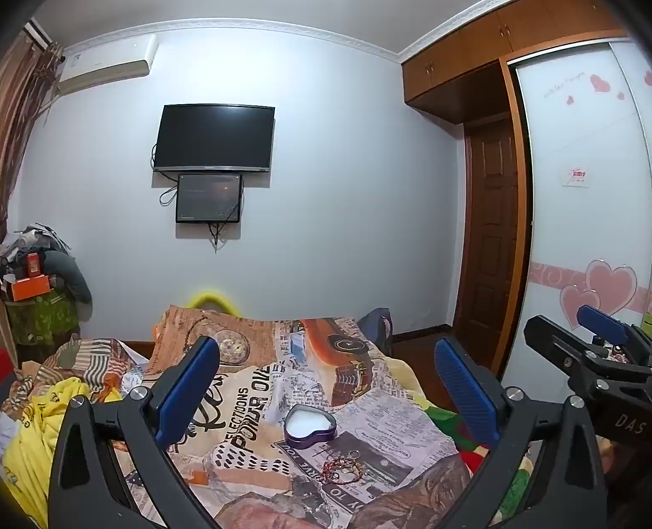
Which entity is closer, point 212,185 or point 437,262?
point 212,185

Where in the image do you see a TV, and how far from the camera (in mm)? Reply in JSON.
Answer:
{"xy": [215, 137], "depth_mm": 1294}

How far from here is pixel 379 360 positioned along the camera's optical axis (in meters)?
0.764

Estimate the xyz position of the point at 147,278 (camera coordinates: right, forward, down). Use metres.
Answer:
(-1.107, 1.333, 0.085)

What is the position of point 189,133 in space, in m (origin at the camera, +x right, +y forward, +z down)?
(-0.802, 1.231, -0.773)

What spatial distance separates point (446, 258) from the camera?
216.5 centimetres

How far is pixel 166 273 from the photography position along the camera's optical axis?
1.378 m

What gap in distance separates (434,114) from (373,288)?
5.365ft

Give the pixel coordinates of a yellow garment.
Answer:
(44, 431)

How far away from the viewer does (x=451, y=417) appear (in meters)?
0.446

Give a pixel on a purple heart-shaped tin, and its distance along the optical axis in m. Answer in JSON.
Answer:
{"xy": [311, 426], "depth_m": 0.423}

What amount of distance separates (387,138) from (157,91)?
1.714 metres

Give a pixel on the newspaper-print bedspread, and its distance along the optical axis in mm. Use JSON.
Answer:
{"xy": [250, 398], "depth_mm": 501}

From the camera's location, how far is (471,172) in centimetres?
195.1

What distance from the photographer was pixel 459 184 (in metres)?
2.095

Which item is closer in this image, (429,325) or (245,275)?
(245,275)

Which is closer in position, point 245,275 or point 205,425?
point 205,425

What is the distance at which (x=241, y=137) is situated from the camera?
135.2cm

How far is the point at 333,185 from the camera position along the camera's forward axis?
168.3cm

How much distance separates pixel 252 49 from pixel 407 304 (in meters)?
2.349

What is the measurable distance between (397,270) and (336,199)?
0.736m
